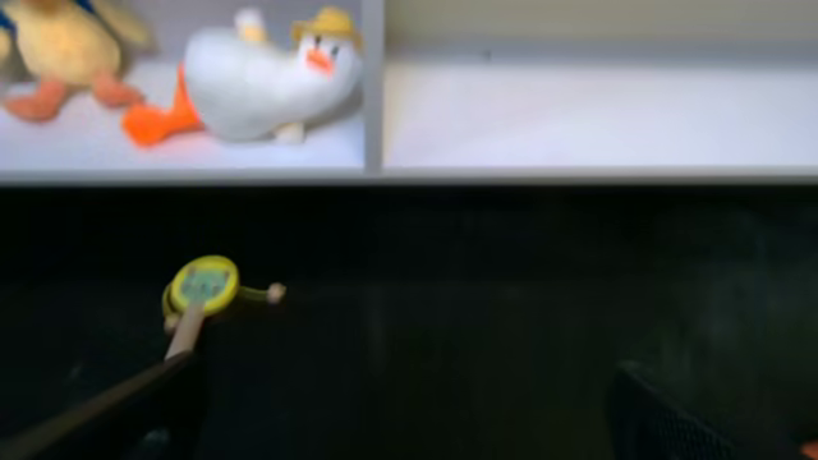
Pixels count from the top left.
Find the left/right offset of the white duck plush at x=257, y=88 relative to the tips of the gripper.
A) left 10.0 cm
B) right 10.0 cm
A
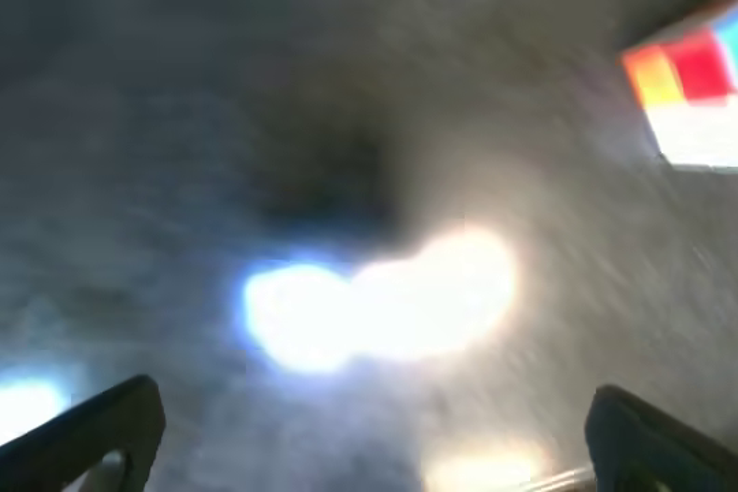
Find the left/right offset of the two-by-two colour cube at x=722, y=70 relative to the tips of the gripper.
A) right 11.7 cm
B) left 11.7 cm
A
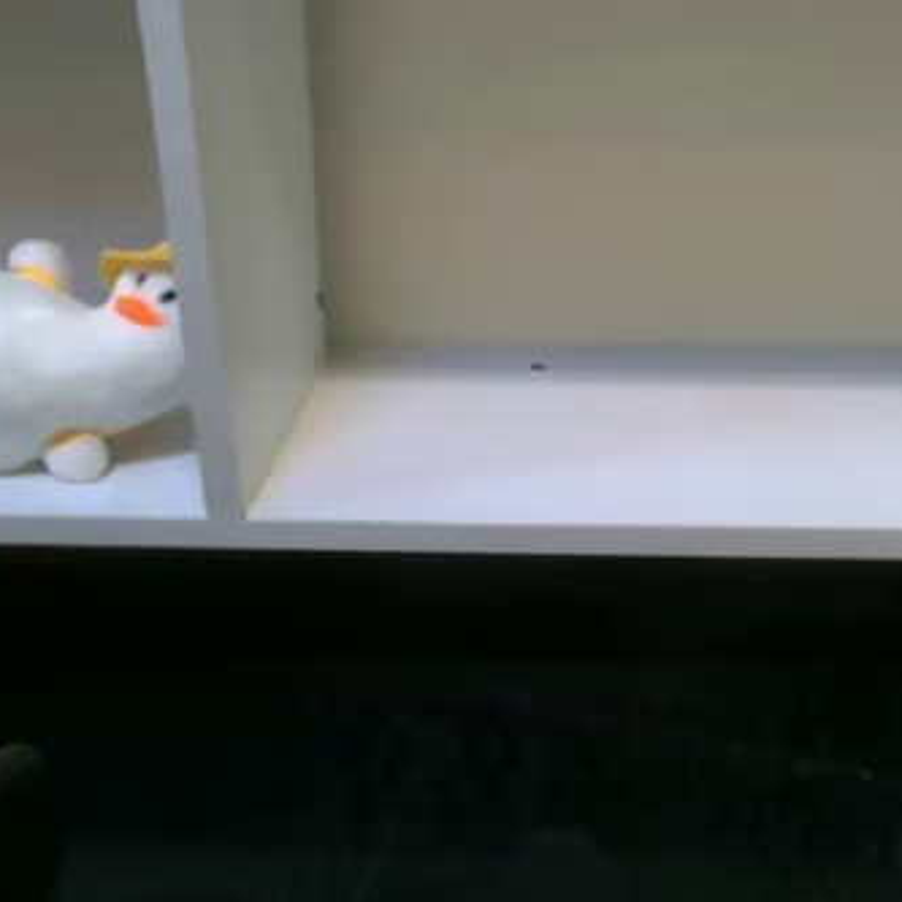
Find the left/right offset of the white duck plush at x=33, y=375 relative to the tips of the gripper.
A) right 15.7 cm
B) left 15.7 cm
B
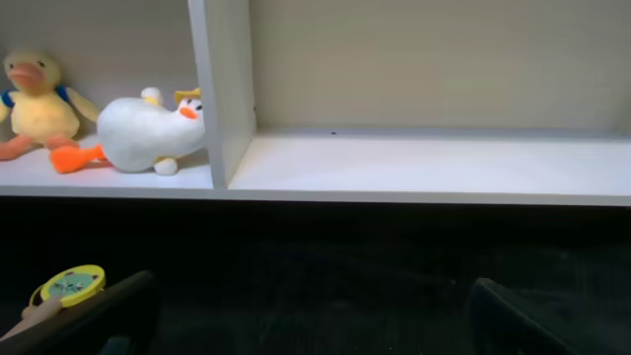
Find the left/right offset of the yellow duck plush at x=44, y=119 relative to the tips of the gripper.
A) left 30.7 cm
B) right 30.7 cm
A
